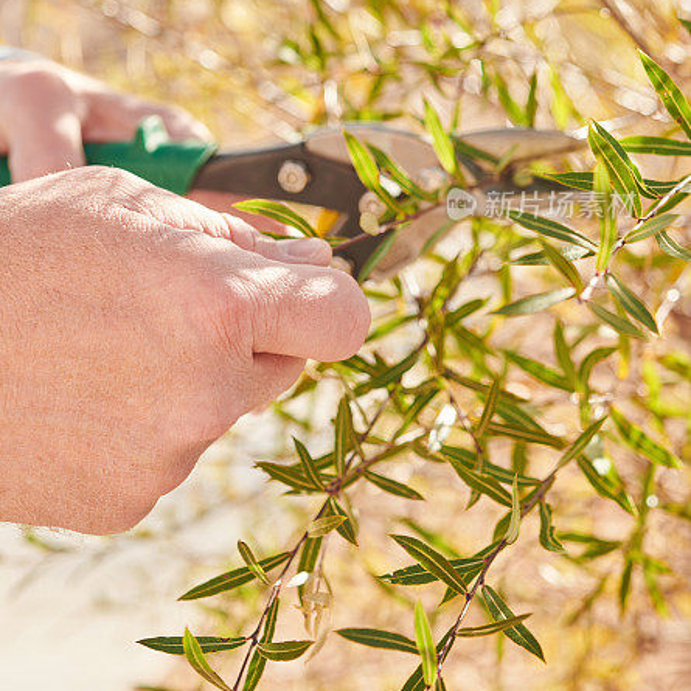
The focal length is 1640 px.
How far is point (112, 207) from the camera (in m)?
0.402
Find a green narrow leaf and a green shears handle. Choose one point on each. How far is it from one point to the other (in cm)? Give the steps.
Green narrow leaf: at (230, 579), depth ≈ 42.0 cm
Green shears handle: at (114, 154), depth ≈ 55.2 cm
Offset in the image plane ≈ 12.1 cm
Depth offset = 55.2 − 42.0 = 13.2 cm
Straight-line distance = √(offset in the image plane² + depth offset²) = √(12.1² + 13.2²) = 17.9 cm
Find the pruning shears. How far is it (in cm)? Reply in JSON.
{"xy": [322, 177], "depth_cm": 53.8}
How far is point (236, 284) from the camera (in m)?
0.394
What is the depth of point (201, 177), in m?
0.545
